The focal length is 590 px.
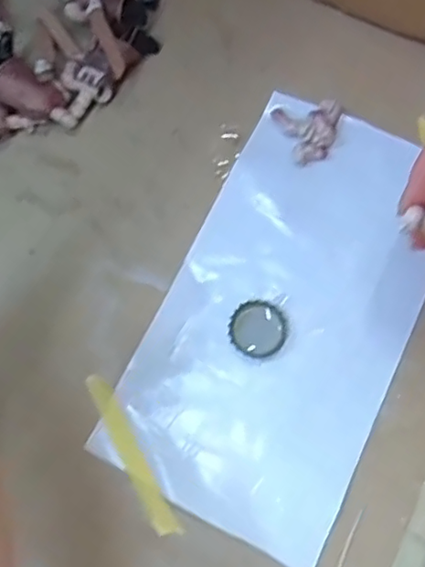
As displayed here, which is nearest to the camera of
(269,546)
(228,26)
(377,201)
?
(269,546)

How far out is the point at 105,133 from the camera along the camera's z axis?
33.4 cm

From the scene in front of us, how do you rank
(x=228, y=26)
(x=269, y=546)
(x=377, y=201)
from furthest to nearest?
(x=228, y=26) > (x=377, y=201) > (x=269, y=546)

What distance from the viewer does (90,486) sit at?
28.9 cm

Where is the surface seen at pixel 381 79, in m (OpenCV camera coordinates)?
(0.097, -0.118, 0.332)

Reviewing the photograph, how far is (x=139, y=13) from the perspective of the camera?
0.34m

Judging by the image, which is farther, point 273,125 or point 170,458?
point 273,125

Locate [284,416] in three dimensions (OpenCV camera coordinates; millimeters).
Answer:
(36, 65, 295)

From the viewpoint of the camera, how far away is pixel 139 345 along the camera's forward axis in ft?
1.01

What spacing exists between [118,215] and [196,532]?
6.46 inches

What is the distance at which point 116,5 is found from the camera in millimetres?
331

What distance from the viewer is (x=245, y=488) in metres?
0.28

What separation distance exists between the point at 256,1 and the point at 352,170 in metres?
0.12

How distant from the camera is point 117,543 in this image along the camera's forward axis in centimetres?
28.4

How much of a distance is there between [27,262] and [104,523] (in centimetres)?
13.6

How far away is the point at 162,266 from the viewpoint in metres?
0.32

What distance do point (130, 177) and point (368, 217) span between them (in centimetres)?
13.2

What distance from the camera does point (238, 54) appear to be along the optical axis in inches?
13.65

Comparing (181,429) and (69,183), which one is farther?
(69,183)

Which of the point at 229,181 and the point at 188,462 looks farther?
the point at 229,181

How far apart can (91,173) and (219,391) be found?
13.8 centimetres

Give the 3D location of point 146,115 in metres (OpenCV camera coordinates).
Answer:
(-0.038, -0.096, 0.338)

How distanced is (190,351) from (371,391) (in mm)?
92
